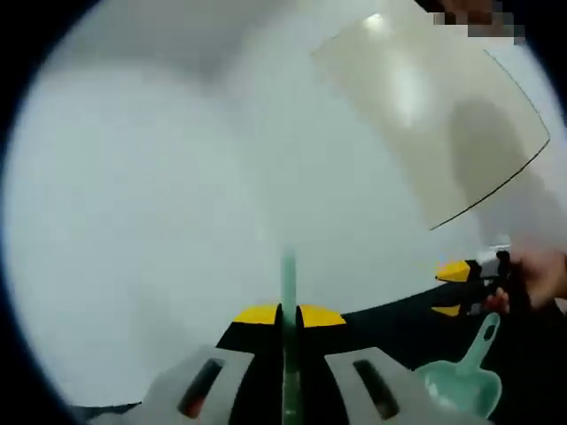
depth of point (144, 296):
34.4 cm.
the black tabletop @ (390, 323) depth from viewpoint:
33.4 cm.
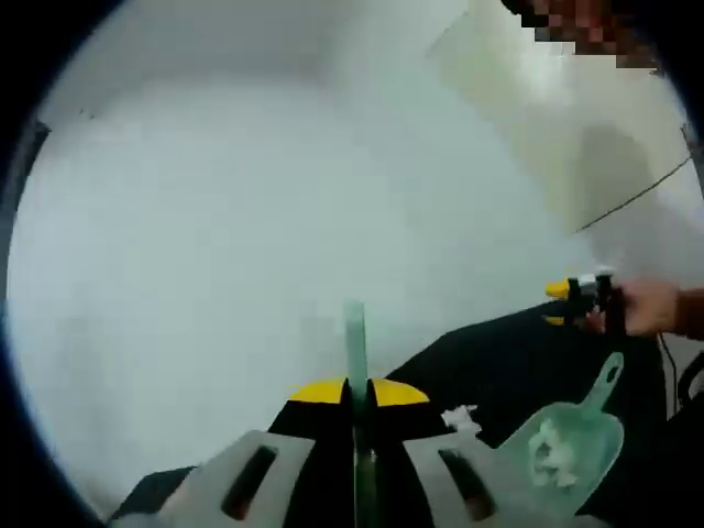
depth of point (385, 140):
87.8 cm.
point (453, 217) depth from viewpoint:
74.3 cm.
